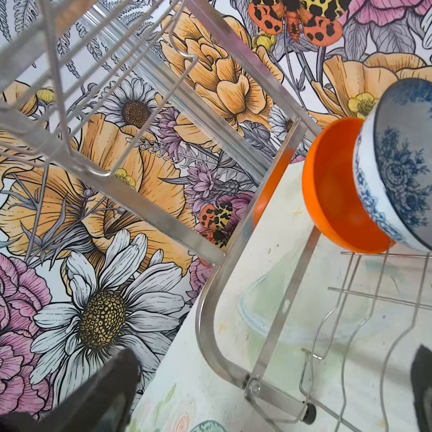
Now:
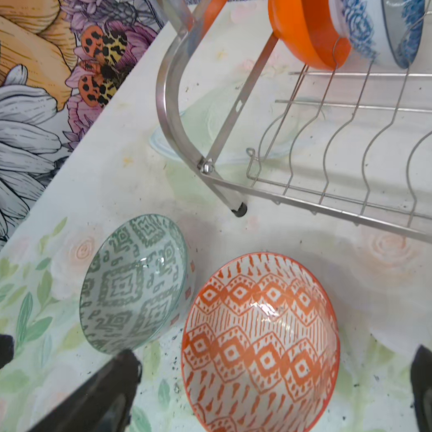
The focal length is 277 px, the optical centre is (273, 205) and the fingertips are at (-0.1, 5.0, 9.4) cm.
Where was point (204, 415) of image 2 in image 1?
out of view
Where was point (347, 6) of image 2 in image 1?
[368, 211]
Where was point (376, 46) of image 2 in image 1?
[413, 246]
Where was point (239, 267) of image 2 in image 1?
out of view
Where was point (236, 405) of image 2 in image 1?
out of view
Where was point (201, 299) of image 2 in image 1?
out of view
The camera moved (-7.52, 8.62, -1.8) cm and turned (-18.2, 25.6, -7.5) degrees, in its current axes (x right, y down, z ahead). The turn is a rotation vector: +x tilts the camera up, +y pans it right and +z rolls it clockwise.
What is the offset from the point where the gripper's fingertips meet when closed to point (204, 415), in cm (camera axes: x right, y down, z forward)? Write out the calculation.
Match in image 1: out of view, so can't triangulate
Estimated depth ≈ 18.6 cm
Right of the camera ≈ -4.6 cm
Down from the camera ≈ 13.1 cm
From the fingertips = (right, down, depth) - fingertips = (-4.6, 13.1, 18.6) - (-0.1, 5.0, 9.4) = (-4.5, 8.1, 9.2) cm
Between the fingers? no
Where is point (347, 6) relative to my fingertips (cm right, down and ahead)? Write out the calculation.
Match in image 1: (368, 211)
Lens distortion: small, but non-square pixels can throw off triangulation
Estimated depth ≈ 20.9 cm
Right of the camera ≈ 5.7 cm
Down from the camera ≈ -14.1 cm
From the fingertips = (right, down, depth) - fingertips = (5.7, -14.1, 20.9) - (-0.1, 5.0, 9.4) = (5.8, -19.1, 11.5) cm
Between the fingers? no
